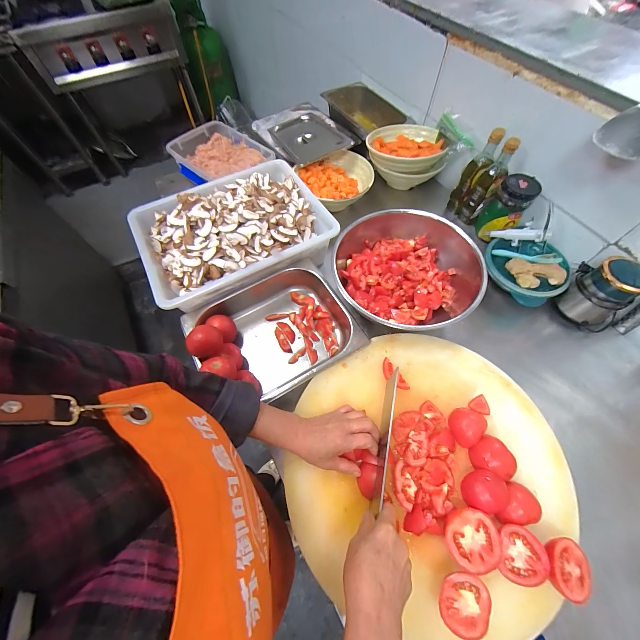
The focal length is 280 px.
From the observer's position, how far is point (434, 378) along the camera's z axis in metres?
0.52

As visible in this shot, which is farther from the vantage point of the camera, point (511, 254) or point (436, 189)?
point (436, 189)

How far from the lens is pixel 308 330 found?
0.64 m

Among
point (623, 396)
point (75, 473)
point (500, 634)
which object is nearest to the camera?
point (75, 473)

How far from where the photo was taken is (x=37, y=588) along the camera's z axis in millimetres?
140

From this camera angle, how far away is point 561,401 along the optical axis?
0.56 m

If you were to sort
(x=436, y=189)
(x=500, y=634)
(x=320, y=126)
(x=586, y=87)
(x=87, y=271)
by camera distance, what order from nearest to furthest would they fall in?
(x=500, y=634) → (x=586, y=87) → (x=436, y=189) → (x=320, y=126) → (x=87, y=271)

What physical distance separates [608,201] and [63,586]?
3.006 feet

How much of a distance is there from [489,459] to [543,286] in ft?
1.41

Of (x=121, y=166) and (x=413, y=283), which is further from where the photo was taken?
(x=121, y=166)

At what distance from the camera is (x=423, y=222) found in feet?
2.18

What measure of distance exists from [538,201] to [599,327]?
309mm

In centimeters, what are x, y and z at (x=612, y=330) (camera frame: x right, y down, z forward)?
(67.9, 2.4, 64.0)

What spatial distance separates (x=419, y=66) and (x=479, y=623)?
1.45 m

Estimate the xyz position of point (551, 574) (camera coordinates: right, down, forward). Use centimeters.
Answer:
(30.3, 33.2, 36.0)

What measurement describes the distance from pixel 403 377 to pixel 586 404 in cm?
38.3

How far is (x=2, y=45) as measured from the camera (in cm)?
139.1

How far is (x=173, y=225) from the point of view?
2.058ft

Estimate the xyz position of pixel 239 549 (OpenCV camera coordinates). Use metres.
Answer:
(-0.064, 0.184, 0.221)

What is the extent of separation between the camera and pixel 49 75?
1.58 m

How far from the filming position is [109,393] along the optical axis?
225 mm

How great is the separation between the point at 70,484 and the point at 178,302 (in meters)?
0.44

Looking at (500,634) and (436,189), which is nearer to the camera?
(500,634)
